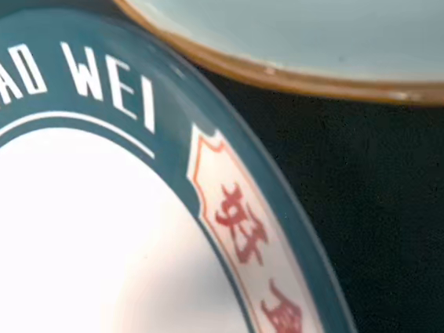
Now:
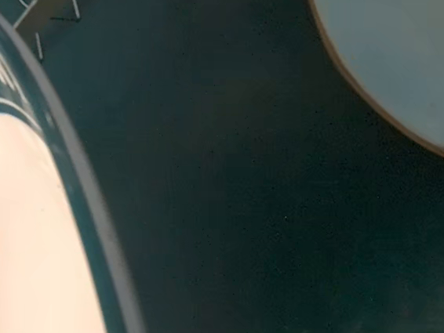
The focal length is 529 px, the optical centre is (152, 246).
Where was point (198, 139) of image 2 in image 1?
out of view
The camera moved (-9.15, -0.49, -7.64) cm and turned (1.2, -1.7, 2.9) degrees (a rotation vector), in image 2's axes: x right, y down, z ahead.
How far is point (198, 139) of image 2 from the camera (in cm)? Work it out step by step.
Same point in image 1: out of view, so can't triangulate
Estimated depth ≈ 27.5 cm
